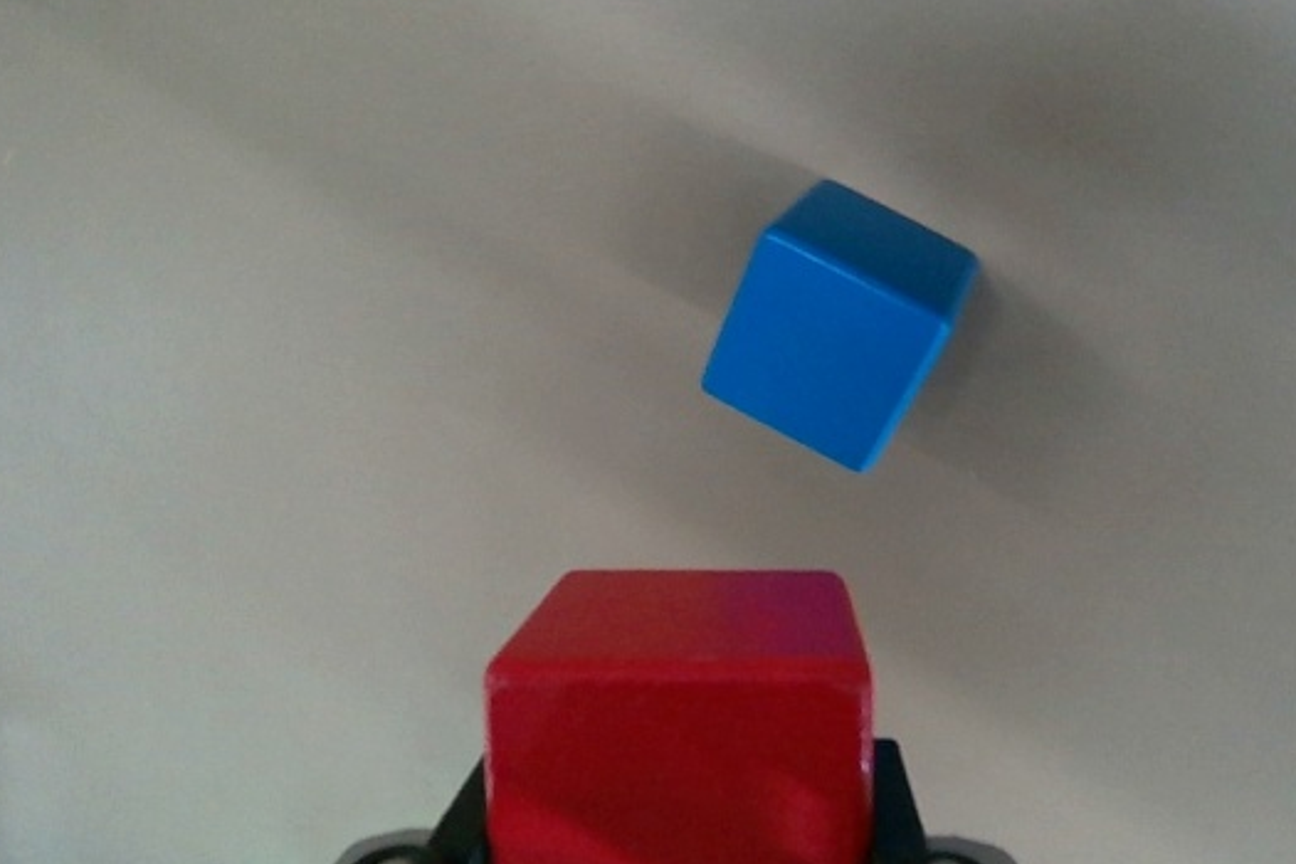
1. Relative to where the red block at (x=677, y=756) is in the frame, is the blue block at (x=838, y=329) up or down? Format: JSON
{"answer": "up"}
2. Does the blue block at (x=838, y=329) measure less than 2cm in width? Format: JSON
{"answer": false}
3. Taking the blue block at (x=838, y=329) as the reference, is the red block at (x=677, y=756) farther or closer from the camera's point of view? Format: JSON
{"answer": "closer"}
